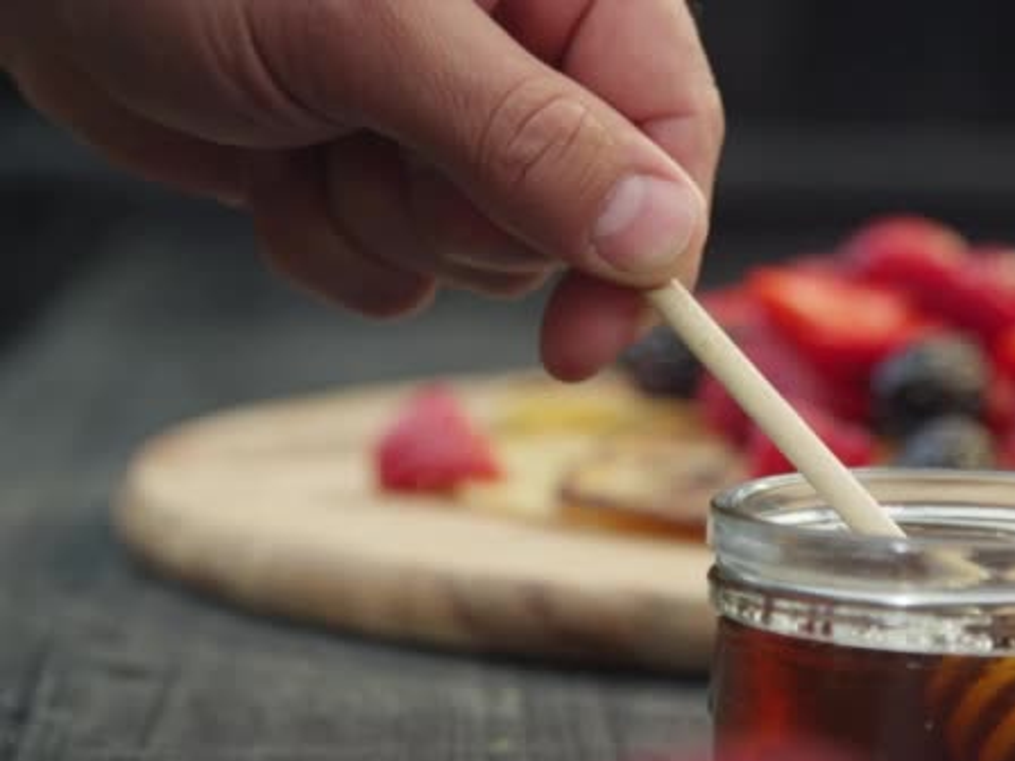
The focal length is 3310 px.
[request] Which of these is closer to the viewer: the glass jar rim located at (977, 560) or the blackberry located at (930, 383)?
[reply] the glass jar rim
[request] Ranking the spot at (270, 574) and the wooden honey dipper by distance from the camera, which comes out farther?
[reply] the spot at (270, 574)
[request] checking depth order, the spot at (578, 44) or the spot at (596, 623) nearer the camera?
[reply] the spot at (578, 44)
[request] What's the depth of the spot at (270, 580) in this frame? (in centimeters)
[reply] 61.5 cm
